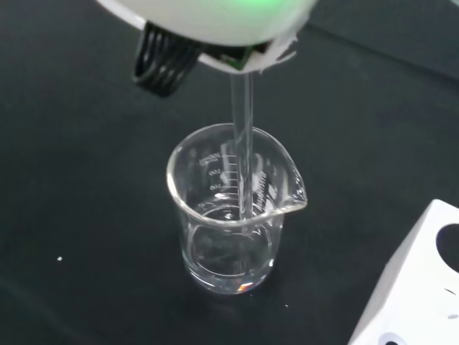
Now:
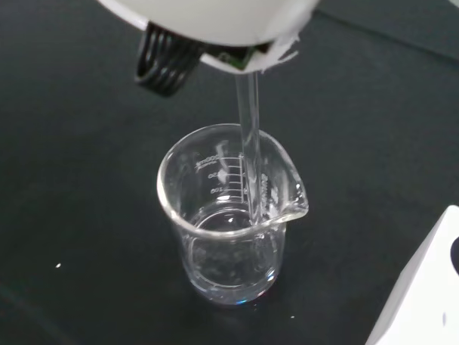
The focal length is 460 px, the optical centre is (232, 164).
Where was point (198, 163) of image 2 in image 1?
[201, 160]
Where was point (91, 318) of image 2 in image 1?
[94, 308]
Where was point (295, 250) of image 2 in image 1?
[288, 245]
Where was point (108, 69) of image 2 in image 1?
[106, 71]
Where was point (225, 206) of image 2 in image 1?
[223, 202]
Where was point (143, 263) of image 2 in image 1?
[143, 256]
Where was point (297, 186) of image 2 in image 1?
[297, 181]
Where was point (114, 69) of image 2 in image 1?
[112, 71]
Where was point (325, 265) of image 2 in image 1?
[317, 259]
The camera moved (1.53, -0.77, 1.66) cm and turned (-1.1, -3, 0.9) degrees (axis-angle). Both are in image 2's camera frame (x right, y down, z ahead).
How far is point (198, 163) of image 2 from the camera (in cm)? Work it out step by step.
Match in image 1: (201, 160)
Lens distortion: small
With the camera's turn undone = (201, 160) rotated by (1.1, 3, -0.9) degrees = (225, 151)
Parallax in x = 225 − 198 = 27 px
Pixels from centre = 225 − 232 = -7 px
Depth = (focal length × move right − pixels from centre × move ahead) / parallax = (460 × 1.53 − (-7) × 1.66) / 27 = (703.8 − (-11.62)) / 27 = 715.42 / 27 = 26.5 cm
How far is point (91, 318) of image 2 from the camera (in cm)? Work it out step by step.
Match in image 1: (94, 308)
Lens distortion: small
With the camera's turn undone = (94, 308) rotated by (1.1, 3, -0.9) degrees = (123, 298)
Parallax in x = 123 − 91 = 32 px
Pixels from centre = 123 − 232 = -109 px
Depth = (focal length × move right − pixels from centre × move ahead) / parallax = (460 × 1.53 − (-109) × 1.66) / 32 = (703.8 − (-180.94)) / 32 = 884.74 / 32 = 27.6 cm
